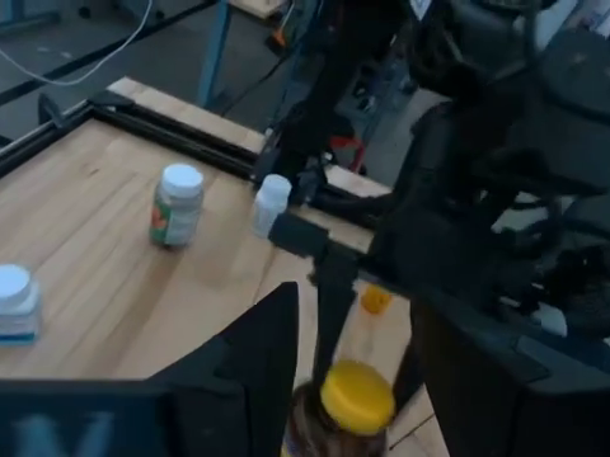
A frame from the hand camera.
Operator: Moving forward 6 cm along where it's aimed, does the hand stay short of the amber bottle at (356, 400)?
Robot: yes
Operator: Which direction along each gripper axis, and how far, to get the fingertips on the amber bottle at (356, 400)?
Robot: right: 1.1 cm, then down: 12.6 cm, then forward: 10.4 cm
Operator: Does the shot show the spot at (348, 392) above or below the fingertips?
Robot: below
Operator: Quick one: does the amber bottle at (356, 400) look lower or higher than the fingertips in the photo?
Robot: lower
